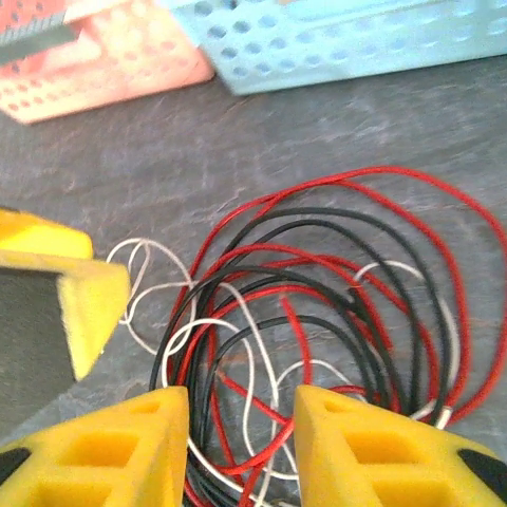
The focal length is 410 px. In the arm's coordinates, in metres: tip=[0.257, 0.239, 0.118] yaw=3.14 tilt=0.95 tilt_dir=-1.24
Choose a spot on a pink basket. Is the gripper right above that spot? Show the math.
Pink basket: at (42, 58)
Where the gripper would land: (341, 418)
Offset right in the picture ≈ -0.158 m
Offset up in the picture ≈ 0.220 m
Picture right, in the arm's axes = (cos(yaw), sin(yaw)) = (cos(3.14), sin(3.14)) = (-1.000, 0.002)
Picture up, in the arm's axes = (-sin(yaw), cos(yaw)) = (-0.002, -1.000)
Move = offset right × picture right + offset up × picture up = -0.158 × (-1.000, 0.002) + 0.220 × (-0.002, -1.000) = (0.158, -0.220) m
Target = tip + move = (0.257, 0.239) + (0.158, -0.220) = (0.415, 0.019) m
Distance to move = √(0.158² + (-0.220)²) = 0.271 m
Lined up (within 0.02 m)? 0.271 ≥ 0.02, so no
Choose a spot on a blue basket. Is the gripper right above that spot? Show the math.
Blue basket: at (265, 44)
Where the gripper would land: (341, 418)
Offset right in the picture ≈ -0.011 m
Offset up in the picture ≈ 0.184 m
Picture right, in the arm's axes = (cos(yaw), sin(yaw)) = (cos(3.14), sin(3.14)) = (-1.000, 0.002)
Picture up, in the arm's axes = (-sin(yaw), cos(yaw)) = (-0.002, -1.000)
Move = offset right × picture right + offset up × picture up = -0.011 × (-1.000, 0.002) + 0.184 × (-0.002, -1.000) = (0.011, -0.184) m
Target = tip + move = (0.257, 0.239) + (0.011, -0.184) = (0.268, 0.055) m
Distance to move = √(0.011² + (-0.184)²) = 0.184 m
Lined up (within 0.02 m)? 0.184 ≥ 0.02, so no
